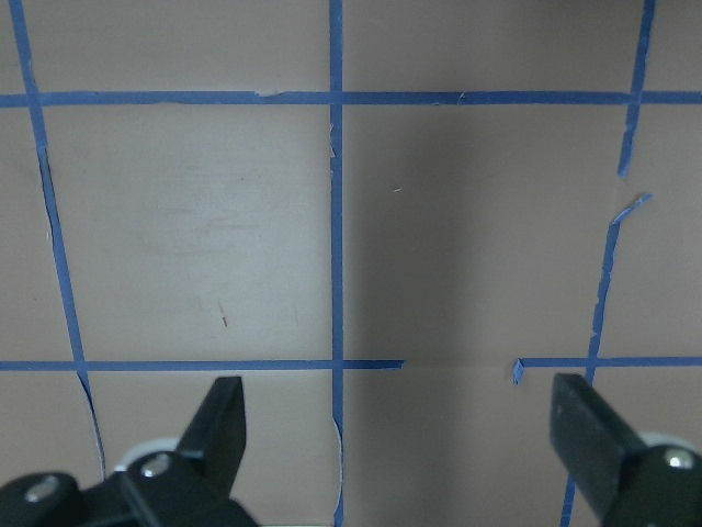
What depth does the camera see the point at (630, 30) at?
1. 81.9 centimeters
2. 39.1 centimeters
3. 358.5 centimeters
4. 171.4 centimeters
2. 39.1 centimeters
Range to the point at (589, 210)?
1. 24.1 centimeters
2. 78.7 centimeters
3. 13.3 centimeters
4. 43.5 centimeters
4. 43.5 centimeters
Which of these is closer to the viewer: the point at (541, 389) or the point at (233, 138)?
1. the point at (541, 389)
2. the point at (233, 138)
2. the point at (233, 138)
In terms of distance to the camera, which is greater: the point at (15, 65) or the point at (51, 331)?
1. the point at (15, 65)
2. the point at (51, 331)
2. the point at (51, 331)
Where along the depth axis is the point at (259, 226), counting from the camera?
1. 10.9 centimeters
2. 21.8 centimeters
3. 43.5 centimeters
3. 43.5 centimeters
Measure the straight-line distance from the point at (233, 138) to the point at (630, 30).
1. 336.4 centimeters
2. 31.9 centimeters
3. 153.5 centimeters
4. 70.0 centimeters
2. 31.9 centimeters
